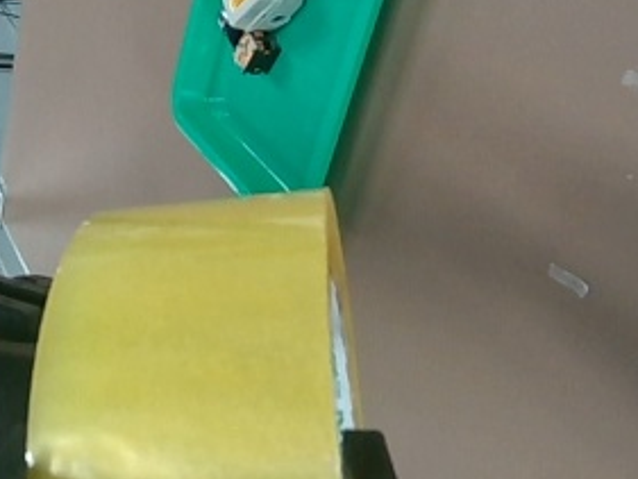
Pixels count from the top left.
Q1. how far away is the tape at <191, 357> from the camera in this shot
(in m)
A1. 0.130m

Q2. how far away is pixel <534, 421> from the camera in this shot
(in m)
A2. 0.590m

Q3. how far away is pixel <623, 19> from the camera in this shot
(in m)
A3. 0.508m

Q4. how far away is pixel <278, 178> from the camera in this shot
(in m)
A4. 0.797m

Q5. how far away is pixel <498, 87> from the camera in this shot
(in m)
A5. 0.590m

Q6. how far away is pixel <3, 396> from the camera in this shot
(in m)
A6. 0.187m

